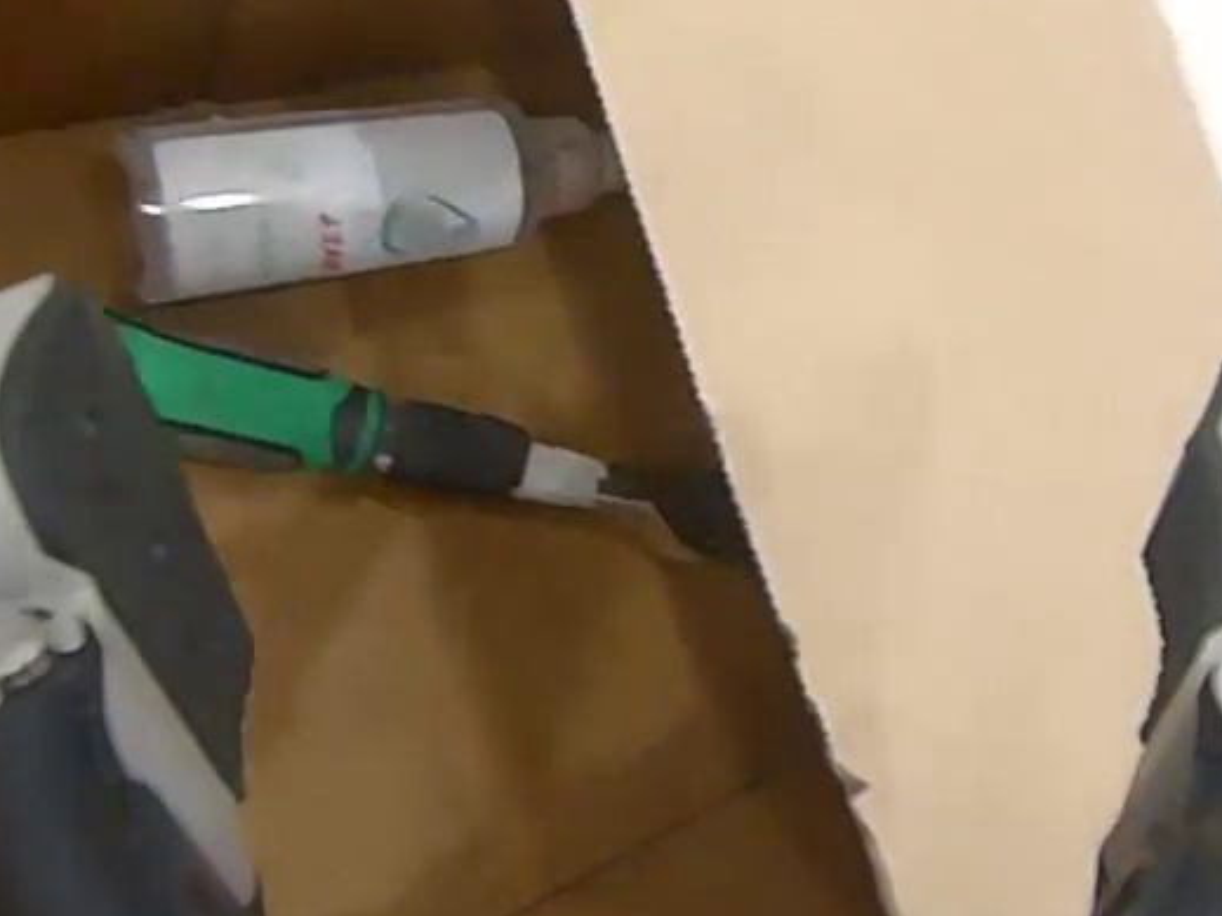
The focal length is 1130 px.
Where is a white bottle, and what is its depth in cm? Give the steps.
Pixel: (248, 201)
Edges: (360, 108), (383, 264)
Apparent size = √((383 − 360)² + (264 − 108)²) = 158 px
Actual size ≈ 3.8 cm
Depth = focal length × actual size ÷ apparent size = 1130 × 3.8 ÷ 158 = 27.2 cm
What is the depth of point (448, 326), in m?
0.311
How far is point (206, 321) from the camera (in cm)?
28.1
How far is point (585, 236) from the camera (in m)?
0.335
